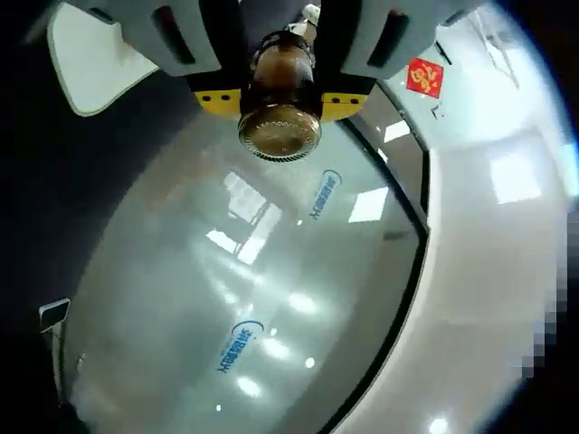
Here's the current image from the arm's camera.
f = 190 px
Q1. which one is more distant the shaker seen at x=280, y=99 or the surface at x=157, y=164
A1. The surface at x=157, y=164.

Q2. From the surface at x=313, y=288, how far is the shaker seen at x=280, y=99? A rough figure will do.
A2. About 70 centimetres.

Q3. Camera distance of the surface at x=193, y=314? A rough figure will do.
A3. About 48 centimetres.

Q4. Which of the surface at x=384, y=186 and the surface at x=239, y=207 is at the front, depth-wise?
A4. The surface at x=239, y=207.

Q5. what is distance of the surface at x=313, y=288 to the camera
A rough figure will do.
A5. About 68 centimetres.

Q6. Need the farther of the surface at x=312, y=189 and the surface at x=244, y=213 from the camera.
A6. The surface at x=312, y=189.

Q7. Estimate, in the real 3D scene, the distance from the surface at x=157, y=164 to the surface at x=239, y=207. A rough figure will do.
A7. About 30 centimetres.

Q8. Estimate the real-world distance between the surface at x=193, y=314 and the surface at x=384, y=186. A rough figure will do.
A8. About 108 centimetres.

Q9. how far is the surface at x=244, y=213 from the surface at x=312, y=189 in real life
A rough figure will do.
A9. About 28 centimetres.

